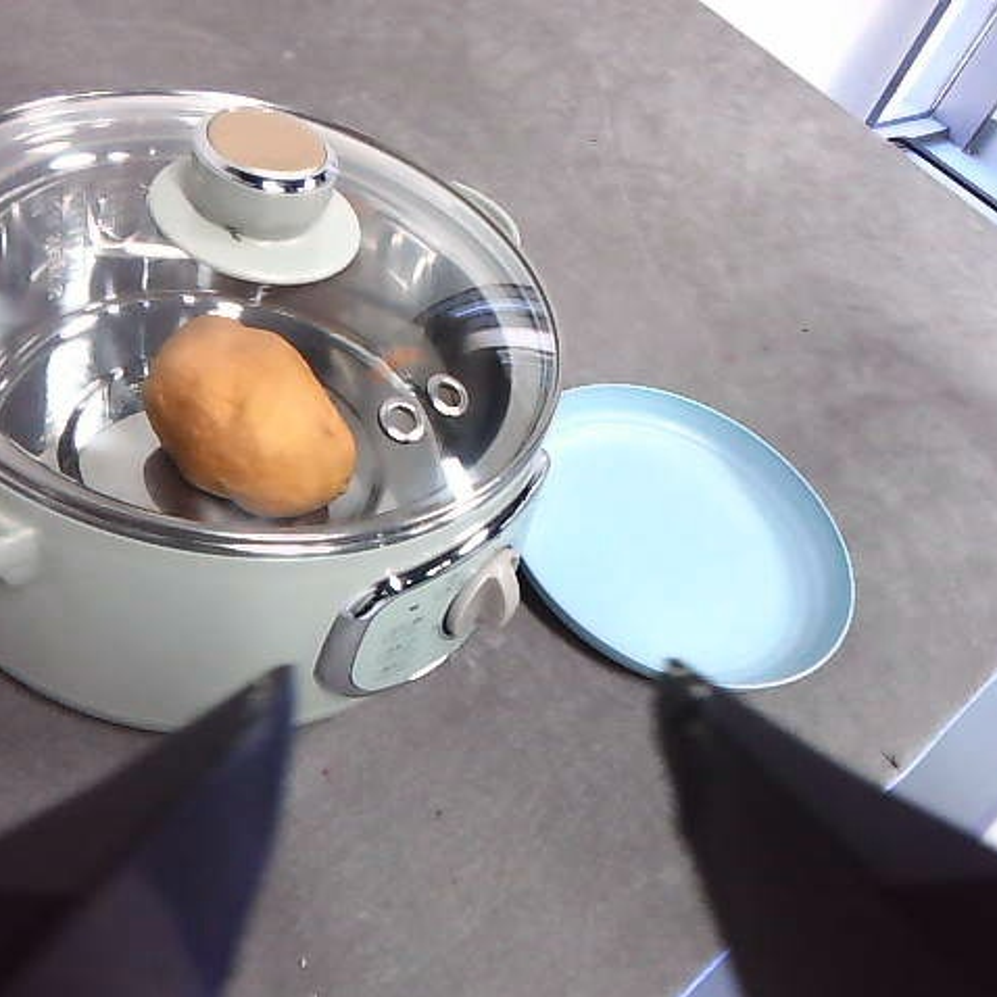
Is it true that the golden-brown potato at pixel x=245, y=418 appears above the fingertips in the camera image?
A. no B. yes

B.

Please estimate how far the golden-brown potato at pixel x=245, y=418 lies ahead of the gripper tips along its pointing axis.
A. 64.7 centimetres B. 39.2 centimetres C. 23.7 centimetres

C.

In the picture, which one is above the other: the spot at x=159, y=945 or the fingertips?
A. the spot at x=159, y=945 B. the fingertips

B.

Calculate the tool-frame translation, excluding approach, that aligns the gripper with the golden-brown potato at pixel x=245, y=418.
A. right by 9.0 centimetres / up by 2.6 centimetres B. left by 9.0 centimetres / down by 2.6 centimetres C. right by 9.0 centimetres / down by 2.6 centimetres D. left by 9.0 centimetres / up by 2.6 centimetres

B.

